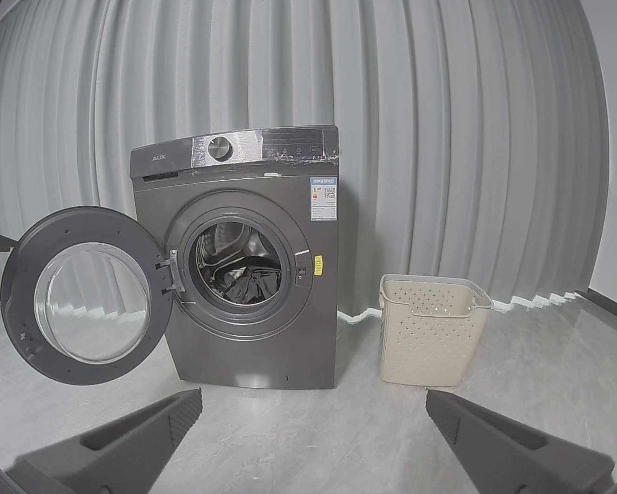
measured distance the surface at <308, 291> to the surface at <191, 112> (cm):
99.9
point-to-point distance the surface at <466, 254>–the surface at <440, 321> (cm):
70.3
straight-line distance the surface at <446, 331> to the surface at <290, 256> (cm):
55.4
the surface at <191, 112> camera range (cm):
100.3
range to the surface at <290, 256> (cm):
65.1
